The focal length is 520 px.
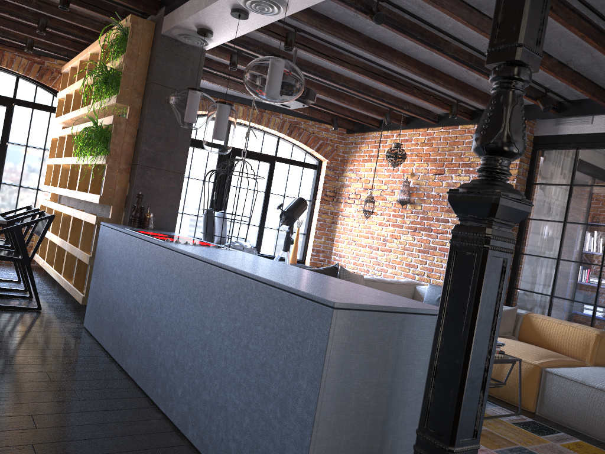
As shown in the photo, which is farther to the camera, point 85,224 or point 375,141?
point 375,141

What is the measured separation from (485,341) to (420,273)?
4.80 m

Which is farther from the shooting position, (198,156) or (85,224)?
(198,156)

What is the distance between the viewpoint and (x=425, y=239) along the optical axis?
20.9 feet

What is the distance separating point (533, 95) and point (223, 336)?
13.2 ft

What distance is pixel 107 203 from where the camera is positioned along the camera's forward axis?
4.27 metres

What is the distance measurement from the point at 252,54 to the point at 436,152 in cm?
255

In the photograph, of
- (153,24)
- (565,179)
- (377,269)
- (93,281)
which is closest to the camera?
(93,281)

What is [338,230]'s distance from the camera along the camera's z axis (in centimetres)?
775

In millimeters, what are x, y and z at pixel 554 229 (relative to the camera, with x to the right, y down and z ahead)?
(2552, -8, 5305)

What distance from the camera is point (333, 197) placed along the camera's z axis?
25.9ft

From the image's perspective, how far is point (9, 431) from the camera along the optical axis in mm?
2220

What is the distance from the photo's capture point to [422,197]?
21.4 feet

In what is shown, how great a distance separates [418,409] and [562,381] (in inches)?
89.7

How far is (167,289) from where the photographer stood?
9.34ft

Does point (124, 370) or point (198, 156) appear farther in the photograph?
point (198, 156)

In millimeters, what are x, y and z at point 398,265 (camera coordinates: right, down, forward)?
(1226, 443, 6690)

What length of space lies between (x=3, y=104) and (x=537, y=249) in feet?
21.4

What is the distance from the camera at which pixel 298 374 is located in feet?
5.93

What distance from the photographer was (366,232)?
7259 mm

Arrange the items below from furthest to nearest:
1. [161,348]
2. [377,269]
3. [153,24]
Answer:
[377,269], [153,24], [161,348]

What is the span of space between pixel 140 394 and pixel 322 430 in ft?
5.05

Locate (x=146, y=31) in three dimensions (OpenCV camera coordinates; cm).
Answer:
(-128, -163, 431)
